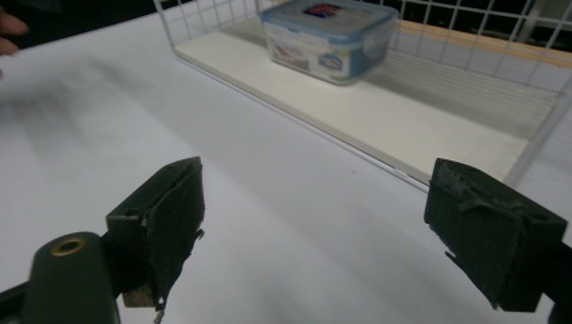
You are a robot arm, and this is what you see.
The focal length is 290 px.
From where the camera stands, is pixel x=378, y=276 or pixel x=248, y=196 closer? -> pixel x=378, y=276
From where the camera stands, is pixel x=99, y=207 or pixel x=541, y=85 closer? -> pixel x=99, y=207
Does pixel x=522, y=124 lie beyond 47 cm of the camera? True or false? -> false
